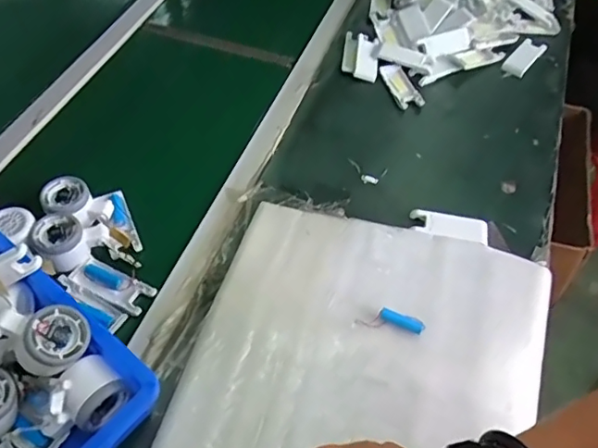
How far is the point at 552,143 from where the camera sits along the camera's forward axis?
822mm

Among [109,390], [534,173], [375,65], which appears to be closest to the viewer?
[109,390]

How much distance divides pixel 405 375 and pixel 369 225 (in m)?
0.20

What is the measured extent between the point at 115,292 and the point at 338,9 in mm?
638

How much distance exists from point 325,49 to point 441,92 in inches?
8.24

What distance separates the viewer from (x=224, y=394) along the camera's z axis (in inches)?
22.87

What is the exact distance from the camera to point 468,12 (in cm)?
95.5

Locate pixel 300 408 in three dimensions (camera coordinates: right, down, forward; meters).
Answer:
(0.001, 0.194, 0.575)

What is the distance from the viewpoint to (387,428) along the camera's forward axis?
1.850ft

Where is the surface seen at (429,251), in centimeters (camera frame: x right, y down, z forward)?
(16.7, 3.5, 69.8)

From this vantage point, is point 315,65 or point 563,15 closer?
point 315,65

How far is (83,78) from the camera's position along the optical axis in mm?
890

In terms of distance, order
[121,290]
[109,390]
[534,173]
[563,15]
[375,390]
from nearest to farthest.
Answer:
[109,390], [375,390], [121,290], [534,173], [563,15]

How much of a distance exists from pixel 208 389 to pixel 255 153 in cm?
34.4

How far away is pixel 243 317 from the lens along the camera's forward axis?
63.2cm

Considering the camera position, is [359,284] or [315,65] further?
[315,65]

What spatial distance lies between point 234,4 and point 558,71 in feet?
3.10

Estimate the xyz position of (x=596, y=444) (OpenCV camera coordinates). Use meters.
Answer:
(0.188, 0.139, 0.345)

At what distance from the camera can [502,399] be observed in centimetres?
58.6

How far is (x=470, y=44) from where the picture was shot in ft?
3.08

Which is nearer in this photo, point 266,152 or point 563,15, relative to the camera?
point 266,152

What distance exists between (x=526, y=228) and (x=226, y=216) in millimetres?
398

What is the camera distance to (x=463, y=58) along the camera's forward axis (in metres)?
0.93
